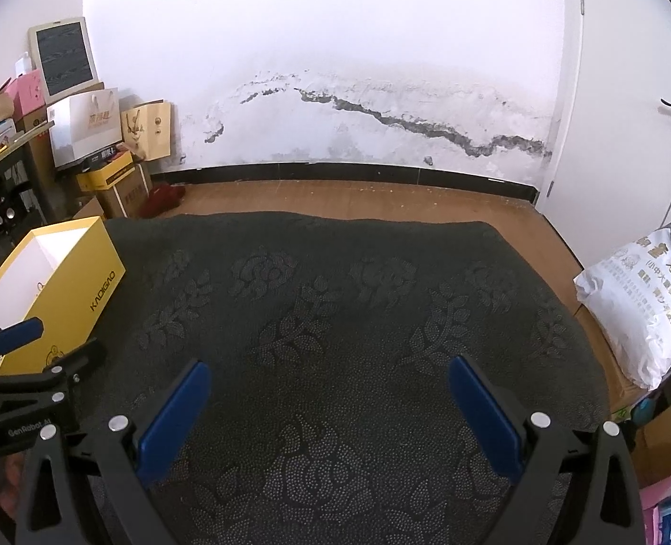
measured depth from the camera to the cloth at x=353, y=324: 326 mm.
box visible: Yep.
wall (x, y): x=353, y=62
